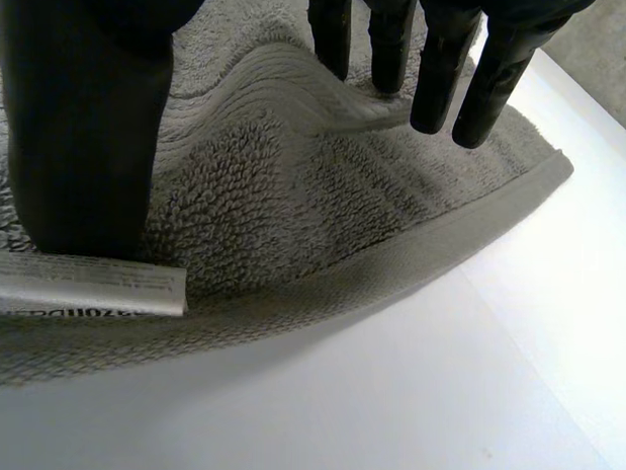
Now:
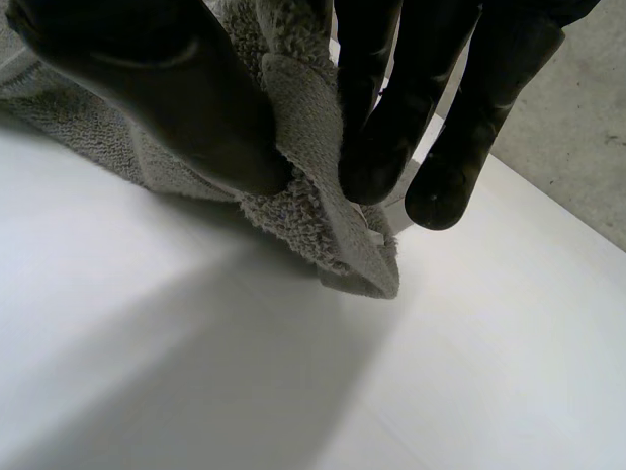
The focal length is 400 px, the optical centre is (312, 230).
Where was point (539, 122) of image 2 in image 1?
out of view
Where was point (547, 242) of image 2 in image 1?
out of view
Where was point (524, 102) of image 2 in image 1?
out of view
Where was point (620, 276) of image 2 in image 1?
out of view
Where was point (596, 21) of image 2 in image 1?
out of view
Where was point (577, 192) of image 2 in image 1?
out of view
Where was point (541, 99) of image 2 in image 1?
out of view
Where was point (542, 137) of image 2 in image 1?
out of view
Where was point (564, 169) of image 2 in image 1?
out of view
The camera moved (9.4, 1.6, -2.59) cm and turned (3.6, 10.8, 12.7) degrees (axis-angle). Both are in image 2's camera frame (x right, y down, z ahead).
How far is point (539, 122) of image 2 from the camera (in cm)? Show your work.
Same point in image 1: out of view, so can't triangulate
Depth ≈ 56.7 cm
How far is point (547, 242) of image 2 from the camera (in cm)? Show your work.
Same point in image 1: out of view, so can't triangulate
Depth ≈ 45.1 cm
